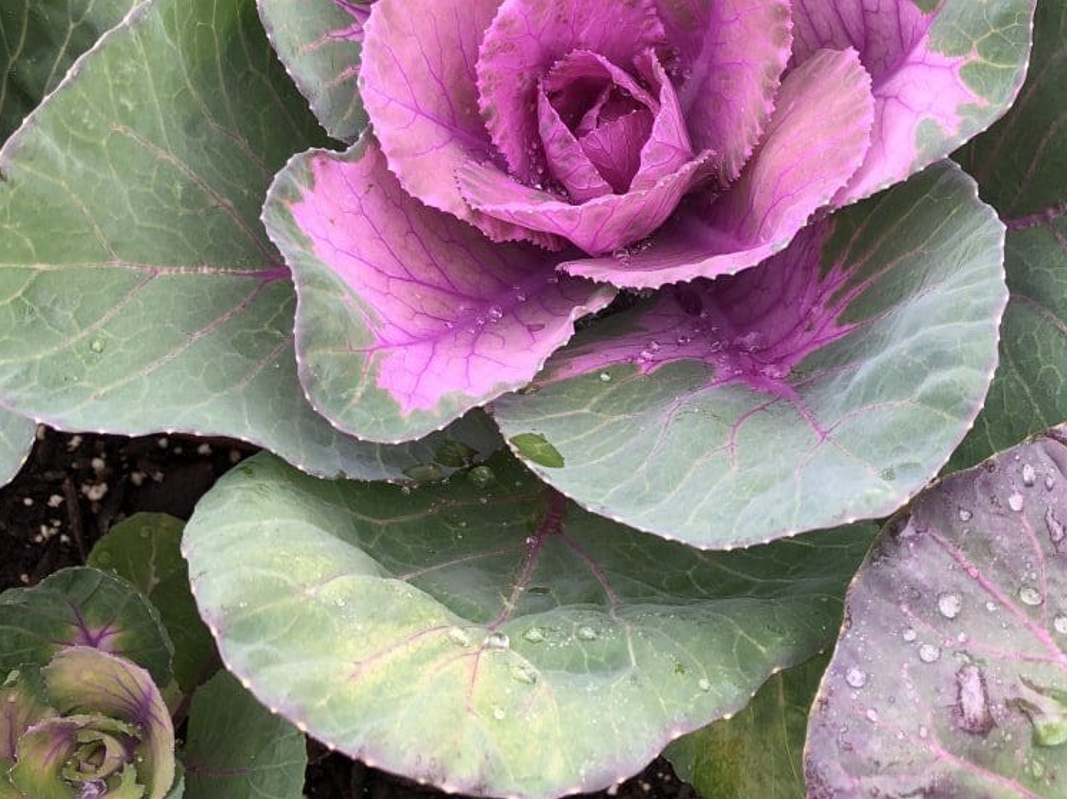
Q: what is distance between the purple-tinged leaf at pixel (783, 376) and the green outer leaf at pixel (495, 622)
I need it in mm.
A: 93
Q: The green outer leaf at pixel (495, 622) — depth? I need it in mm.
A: 606
